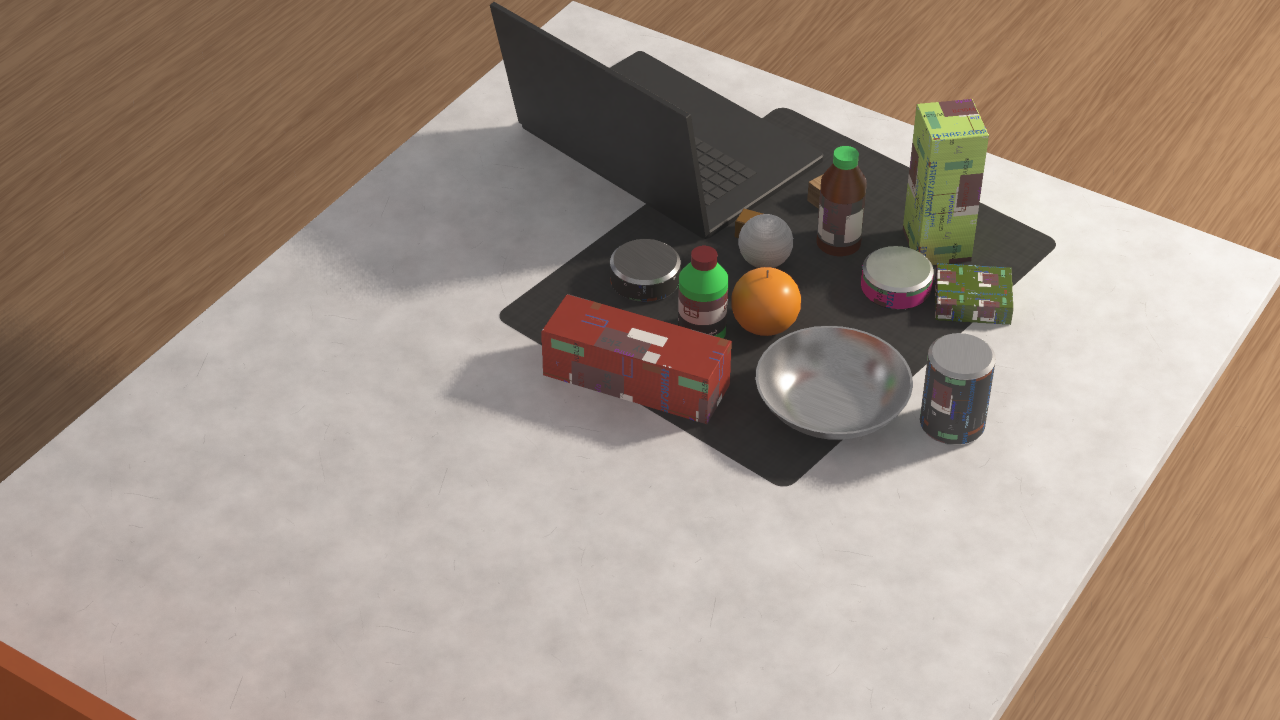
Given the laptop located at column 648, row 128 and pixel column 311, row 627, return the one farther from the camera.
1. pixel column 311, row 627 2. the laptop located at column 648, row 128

2

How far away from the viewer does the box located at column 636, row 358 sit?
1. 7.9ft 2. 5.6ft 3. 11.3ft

1

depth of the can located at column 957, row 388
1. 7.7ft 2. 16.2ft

1

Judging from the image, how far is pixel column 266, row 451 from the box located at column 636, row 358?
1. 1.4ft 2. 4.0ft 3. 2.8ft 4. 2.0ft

1

